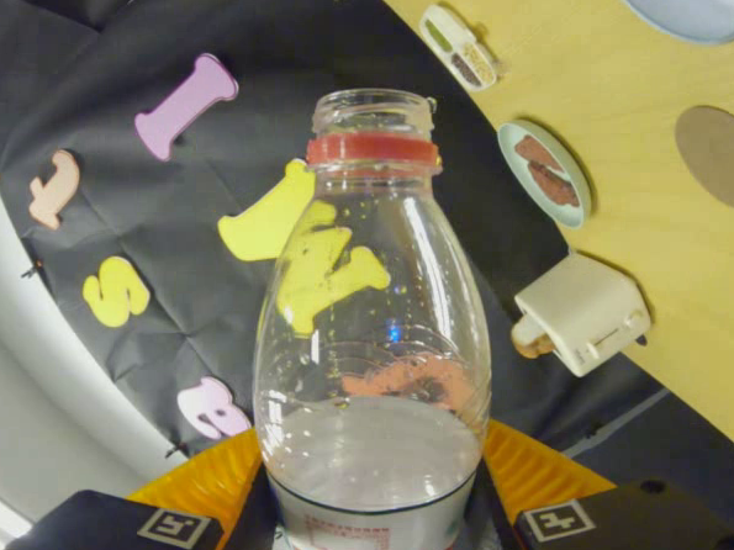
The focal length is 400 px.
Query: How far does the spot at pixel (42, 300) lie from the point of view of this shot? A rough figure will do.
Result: ~1.10 meters
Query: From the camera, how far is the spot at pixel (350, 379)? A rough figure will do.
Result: ~0.08 meters
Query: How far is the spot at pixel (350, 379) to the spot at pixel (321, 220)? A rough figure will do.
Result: ~0.04 meters
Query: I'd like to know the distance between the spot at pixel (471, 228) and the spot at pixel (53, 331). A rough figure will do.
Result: ~1.44 meters
